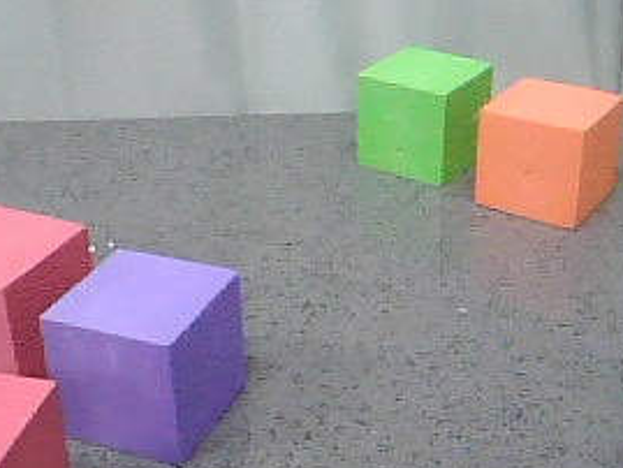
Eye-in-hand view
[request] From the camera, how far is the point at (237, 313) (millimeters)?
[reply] 489 mm.
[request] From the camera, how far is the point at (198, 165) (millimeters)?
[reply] 719 mm.
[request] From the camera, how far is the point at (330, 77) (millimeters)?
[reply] 782 mm.
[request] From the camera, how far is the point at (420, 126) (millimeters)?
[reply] 671 mm.
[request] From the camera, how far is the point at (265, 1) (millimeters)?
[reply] 759 mm.
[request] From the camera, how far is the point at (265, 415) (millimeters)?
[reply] 493 mm.
